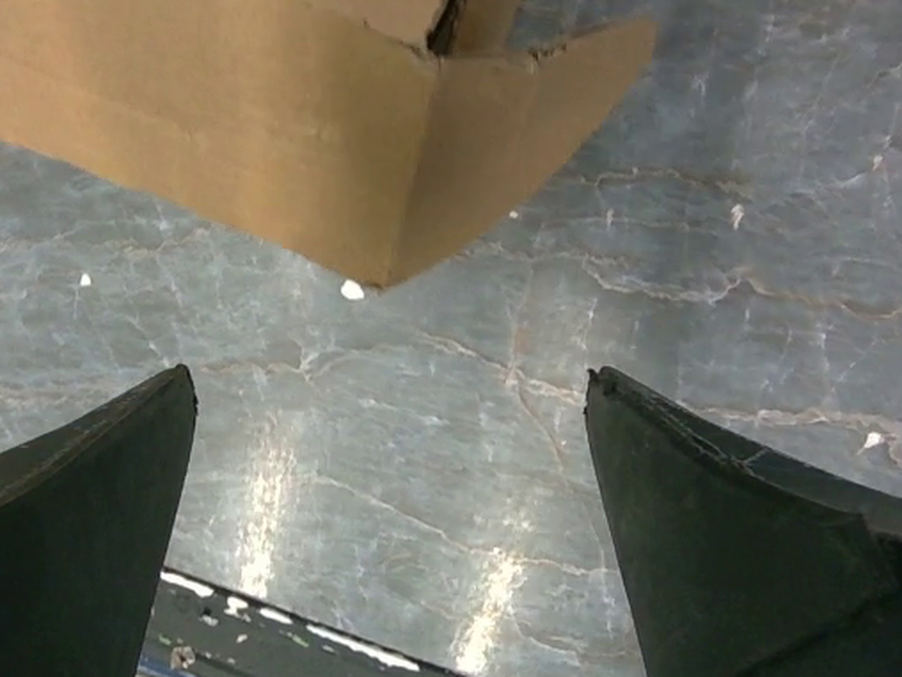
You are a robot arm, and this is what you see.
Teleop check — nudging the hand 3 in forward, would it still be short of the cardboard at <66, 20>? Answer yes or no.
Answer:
no
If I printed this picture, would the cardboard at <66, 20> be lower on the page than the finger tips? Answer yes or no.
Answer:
no
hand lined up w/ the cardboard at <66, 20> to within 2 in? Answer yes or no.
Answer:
no
